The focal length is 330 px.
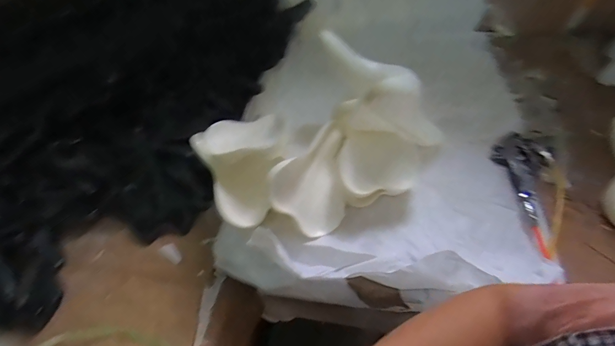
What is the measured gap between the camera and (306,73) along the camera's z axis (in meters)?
0.911

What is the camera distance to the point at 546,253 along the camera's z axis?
0.593 m

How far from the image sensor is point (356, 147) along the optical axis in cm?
66.0

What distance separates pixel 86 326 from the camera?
655 mm

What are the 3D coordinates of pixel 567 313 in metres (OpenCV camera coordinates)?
(0.197, 0.106, 0.250)

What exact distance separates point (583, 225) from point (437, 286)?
0.311 meters

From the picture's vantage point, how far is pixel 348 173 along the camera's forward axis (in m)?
0.656

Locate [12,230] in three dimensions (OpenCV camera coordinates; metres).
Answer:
(-0.638, 0.123, 0.713)

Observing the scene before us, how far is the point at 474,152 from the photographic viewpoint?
0.727 metres

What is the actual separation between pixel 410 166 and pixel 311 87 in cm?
37.9

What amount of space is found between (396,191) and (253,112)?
0.441 m

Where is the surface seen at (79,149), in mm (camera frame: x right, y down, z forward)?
(-554, -57, 800)

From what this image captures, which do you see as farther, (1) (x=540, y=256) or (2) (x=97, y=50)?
(2) (x=97, y=50)

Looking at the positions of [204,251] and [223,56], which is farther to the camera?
[223,56]

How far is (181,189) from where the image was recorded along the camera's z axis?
2.531 feet

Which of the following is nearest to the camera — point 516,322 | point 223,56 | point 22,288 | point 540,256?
point 516,322

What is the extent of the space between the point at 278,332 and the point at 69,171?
83.0 centimetres

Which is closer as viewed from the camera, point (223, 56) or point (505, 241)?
point (505, 241)

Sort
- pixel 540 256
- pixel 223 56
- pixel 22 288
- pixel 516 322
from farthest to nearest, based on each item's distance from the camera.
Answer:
pixel 223 56 → pixel 22 288 → pixel 540 256 → pixel 516 322

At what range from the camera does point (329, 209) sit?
64.2 cm

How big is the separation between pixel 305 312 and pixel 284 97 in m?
0.560

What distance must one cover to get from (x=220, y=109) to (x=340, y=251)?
19.18 inches

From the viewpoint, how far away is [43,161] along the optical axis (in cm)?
76.9
